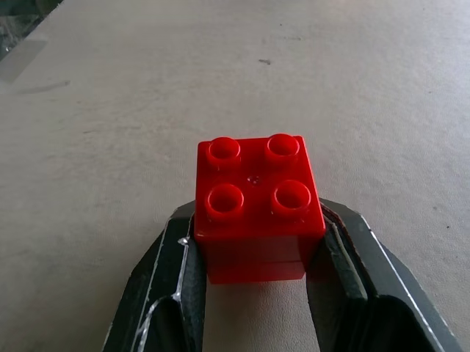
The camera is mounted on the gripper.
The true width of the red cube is 3.1 cm.
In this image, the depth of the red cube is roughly 7.2 cm.
